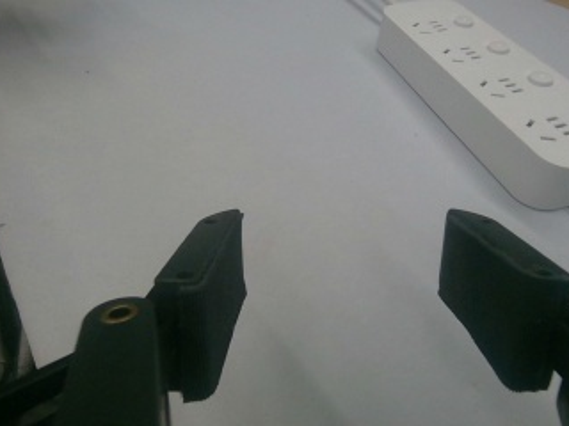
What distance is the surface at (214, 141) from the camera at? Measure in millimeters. 242 millimeters
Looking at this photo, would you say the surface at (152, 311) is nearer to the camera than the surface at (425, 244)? yes
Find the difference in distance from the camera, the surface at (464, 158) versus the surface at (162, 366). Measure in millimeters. 166 millimeters
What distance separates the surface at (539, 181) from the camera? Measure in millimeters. 188 millimeters
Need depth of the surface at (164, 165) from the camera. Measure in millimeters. 228 millimeters
